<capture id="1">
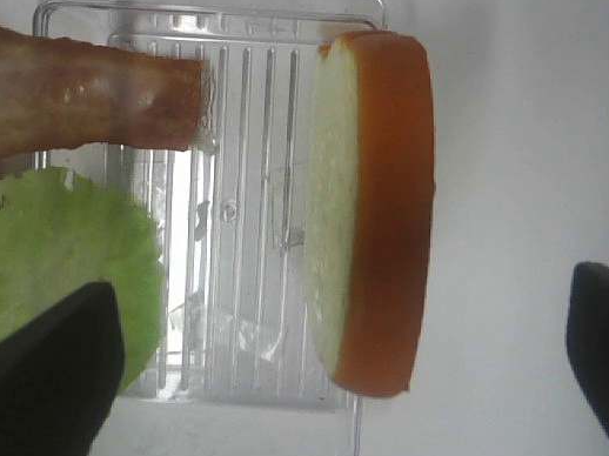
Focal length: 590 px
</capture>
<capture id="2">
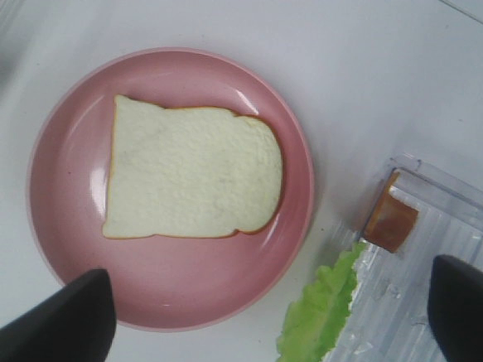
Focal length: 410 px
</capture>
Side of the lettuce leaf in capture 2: right.
